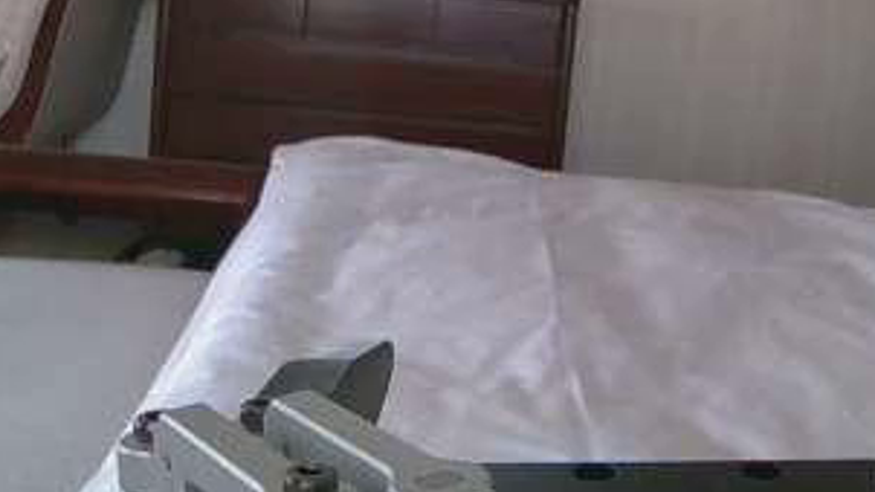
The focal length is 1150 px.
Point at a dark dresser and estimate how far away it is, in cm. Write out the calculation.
Location: (282, 44)
Opposite edges: (156, 48), (569, 81)
Size in pixels = √((569 − 156)² + (81 − 48)²) = 414 px
Physical size ≈ 112.6 cm
Depth = focal length × physical size ÷ size in pixels = 1150 × 112.6 ÷ 414 = 312.8 cm
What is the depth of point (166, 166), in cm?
169.5
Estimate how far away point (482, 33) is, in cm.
319.1
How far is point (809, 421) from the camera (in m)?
0.860
